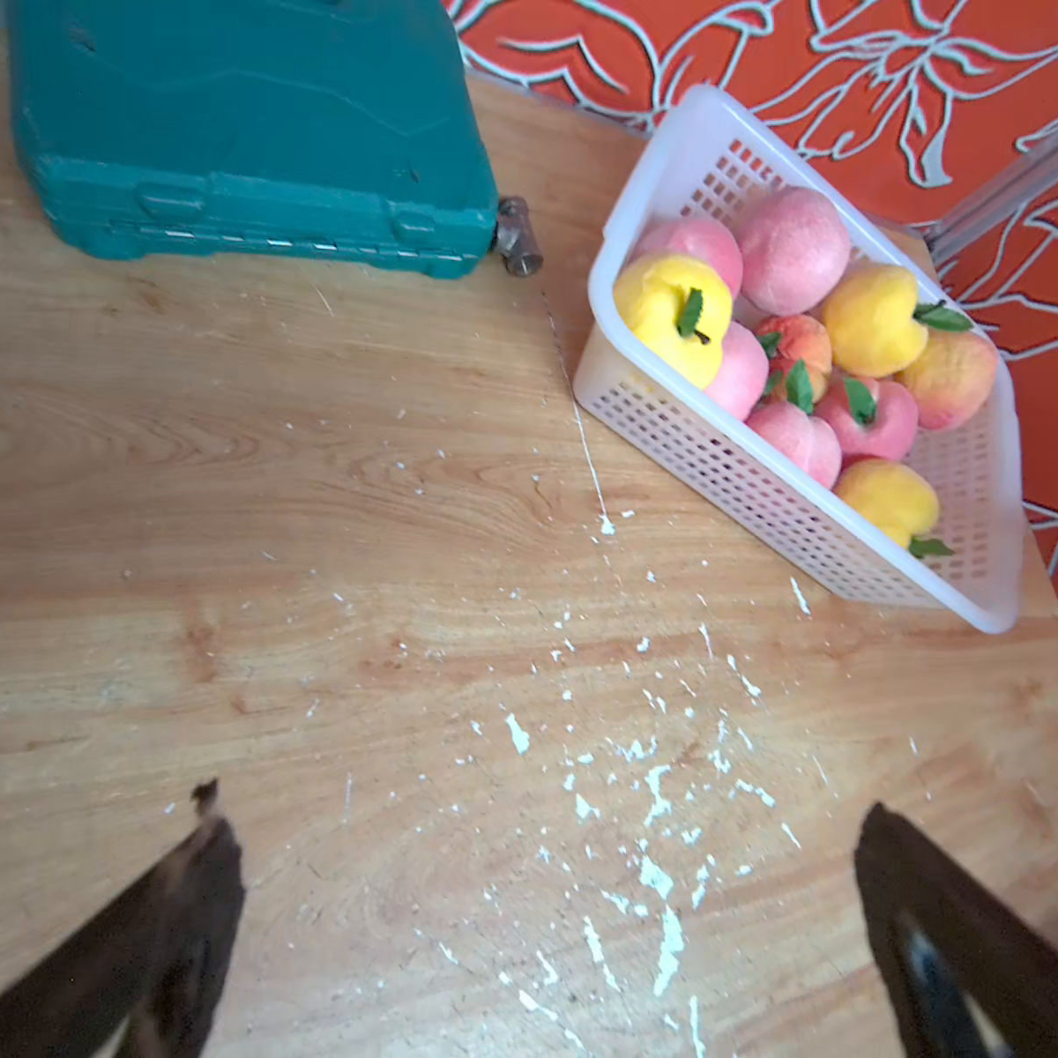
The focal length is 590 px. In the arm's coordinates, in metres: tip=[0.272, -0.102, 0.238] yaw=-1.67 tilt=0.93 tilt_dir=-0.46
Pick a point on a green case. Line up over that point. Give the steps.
Green case: pixel (258, 126)
Spot straight below the gripper: (329, 793)
Error right in the image ≈ -0.081 m
Error up in the image ≈ 0.302 m
Image right, in the arm's axes = (cos(yaw), sin(yaw)) = (cos(-1.67), sin(-1.67)) = (-0.099, -0.995)
Image up, in the arm's axes = (-sin(yaw), cos(yaw)) = (0.995, -0.099)
Move = error right · image right + error up · image up = -0.081 · (-0.099, -0.995) + 0.302 · (0.995, -0.099) = (0.309, 0.051) m
New position = tip + move = (0.272, -0.102) + (0.309, 0.051) = (0.581, -0.051) m
Length of the move = √(0.309² + 0.051²) = 0.313 m
Lined up to begin with (within 0.02 m)? 0.313 ≥ 0.02, so no
